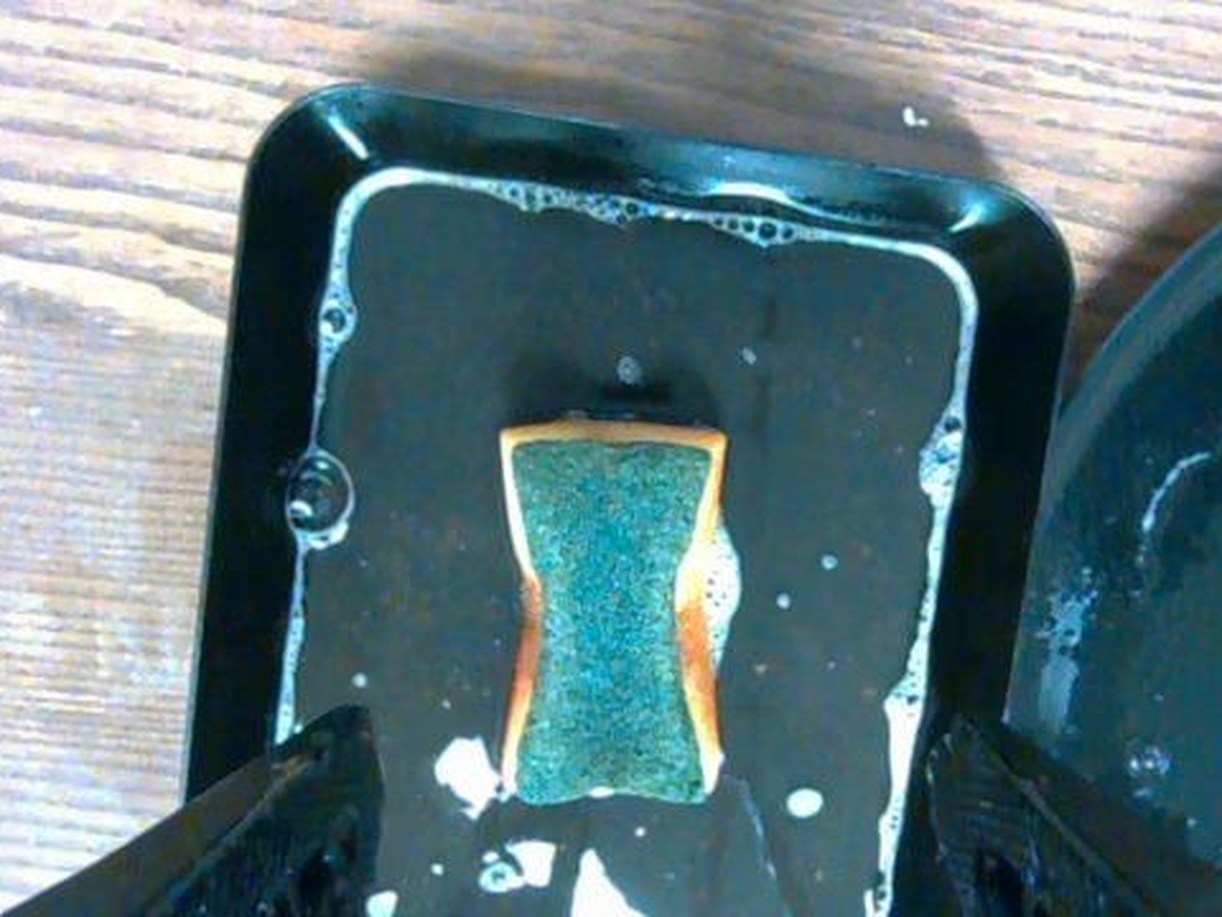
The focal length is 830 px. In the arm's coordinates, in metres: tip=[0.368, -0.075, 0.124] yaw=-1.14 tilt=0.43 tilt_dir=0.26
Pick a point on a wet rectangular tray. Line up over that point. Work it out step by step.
Wet rectangular tray: pixel (515, 268)
Going straight down, the gripper lands at: (622, 593)
Error right in the picture ≈ -0.027 m
Error up in the picture ≈ 0.080 m
Picture right, in the arm's axes = (cos(yaw), sin(yaw)) = (cos(-1.14), sin(-1.14)) = (0.418, -0.909)
Picture up, in the arm's axes = (-sin(yaw), cos(yaw)) = (0.909, 0.418)
Move = error right · picture right + error up · picture up = -0.027 · (0.418, -0.909) + 0.080 · (0.909, 0.418) = (0.061, 0.058) m
New position = tip + move = (0.368, -0.075) + (0.061, 0.058) = (0.429, -0.017) m
Length of the move = √(0.061² + 0.058²) = 0.084 m
Lined up to begin with (within 0.02 m)? 0.084 ≥ 0.02, so no
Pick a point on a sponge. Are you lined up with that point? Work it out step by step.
Sponge: pixel (612, 485)
Going straight down, the gripper lands at: (622, 593)
Error right in the picture ≈ -0.003 m
Error up in the picture ≈ 0.025 m
Picture right, in the arm's axes = (cos(yaw), sin(yaw)) = (cos(-1.14), sin(-1.14)) = (0.418, -0.909)
Picture up, in the arm's axes = (-sin(yaw), cos(yaw)) = (0.909, 0.418)
Move = error right · picture right + error up · picture up = -0.003 · (0.418, -0.909) + 0.025 · (0.909, 0.418) = (0.021, 0.013) m
New position = tip + move = (0.368, -0.075) + (0.021, 0.013) = (0.389, -0.062) m
Length of the move = √(0.021² + 0.013²) = 0.025 m
Lined up (within 0.02 m)? 0.025 ≥ 0.02, so no
